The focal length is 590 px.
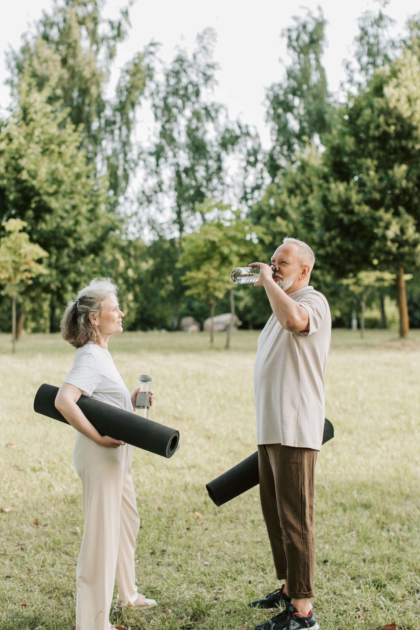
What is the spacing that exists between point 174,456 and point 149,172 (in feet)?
92.1

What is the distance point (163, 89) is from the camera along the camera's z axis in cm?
3346

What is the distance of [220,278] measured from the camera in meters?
20.5

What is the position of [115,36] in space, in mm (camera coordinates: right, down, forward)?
(-4804, -14152, 29289)

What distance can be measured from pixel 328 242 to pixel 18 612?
746 inches

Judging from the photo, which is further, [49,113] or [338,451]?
[49,113]

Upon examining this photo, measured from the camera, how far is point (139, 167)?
32779 mm

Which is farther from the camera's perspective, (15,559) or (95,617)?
(15,559)

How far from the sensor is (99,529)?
3.40 meters

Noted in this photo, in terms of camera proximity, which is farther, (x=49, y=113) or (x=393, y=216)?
(x=49, y=113)

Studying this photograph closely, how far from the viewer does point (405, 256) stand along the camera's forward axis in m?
20.7

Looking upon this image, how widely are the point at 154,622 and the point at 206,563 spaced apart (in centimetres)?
115

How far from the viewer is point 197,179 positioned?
34.7 m

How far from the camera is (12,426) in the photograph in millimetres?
9453

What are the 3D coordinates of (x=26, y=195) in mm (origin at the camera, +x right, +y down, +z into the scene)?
(-7156, -4661, 22549)

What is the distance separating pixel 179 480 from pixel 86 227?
59.9 feet

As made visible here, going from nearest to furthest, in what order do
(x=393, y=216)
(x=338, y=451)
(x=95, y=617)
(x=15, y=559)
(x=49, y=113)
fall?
1. (x=95, y=617)
2. (x=15, y=559)
3. (x=338, y=451)
4. (x=393, y=216)
5. (x=49, y=113)

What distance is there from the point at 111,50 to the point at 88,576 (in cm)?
3035

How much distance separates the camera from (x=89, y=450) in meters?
3.36

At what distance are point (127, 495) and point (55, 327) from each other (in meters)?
36.3

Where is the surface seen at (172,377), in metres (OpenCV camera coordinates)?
(-0.85, 1.40, 13.25)

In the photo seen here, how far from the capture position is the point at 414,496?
6741 mm

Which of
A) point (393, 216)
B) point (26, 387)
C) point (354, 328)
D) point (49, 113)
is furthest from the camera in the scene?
point (354, 328)
